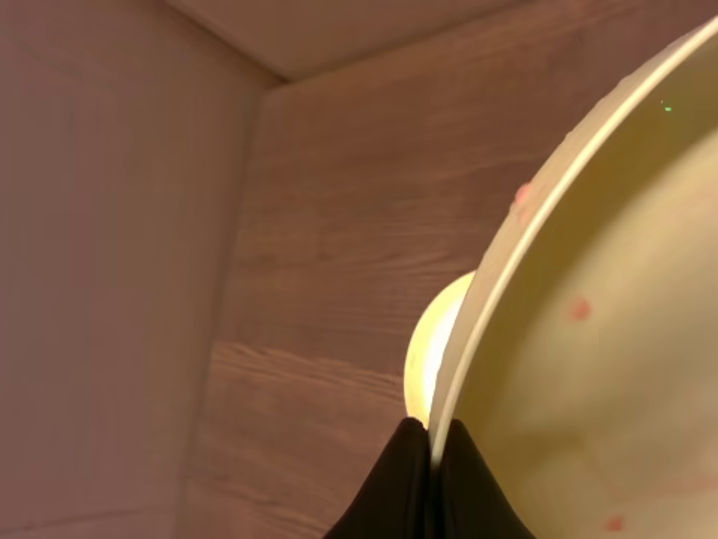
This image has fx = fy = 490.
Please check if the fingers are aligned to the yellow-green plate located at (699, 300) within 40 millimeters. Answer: No.
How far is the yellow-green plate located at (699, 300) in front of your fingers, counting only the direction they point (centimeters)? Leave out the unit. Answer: 2.9
